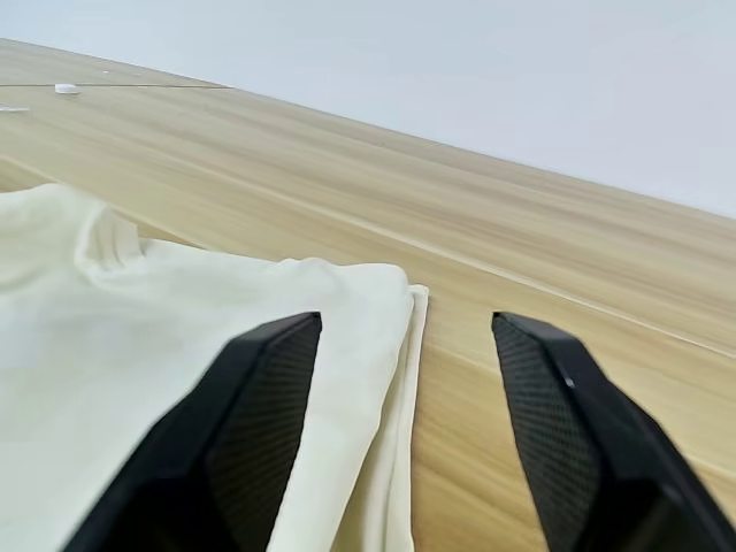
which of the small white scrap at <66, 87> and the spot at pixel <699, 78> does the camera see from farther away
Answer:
The small white scrap at <66, 87>.
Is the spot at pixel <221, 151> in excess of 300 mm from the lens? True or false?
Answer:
True.
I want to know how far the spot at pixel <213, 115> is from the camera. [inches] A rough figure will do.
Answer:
22 in.
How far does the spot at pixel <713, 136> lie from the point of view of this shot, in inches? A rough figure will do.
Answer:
17 in.
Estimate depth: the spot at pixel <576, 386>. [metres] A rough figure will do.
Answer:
0.06 m.
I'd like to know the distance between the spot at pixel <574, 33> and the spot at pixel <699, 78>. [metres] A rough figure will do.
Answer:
0.16 m.
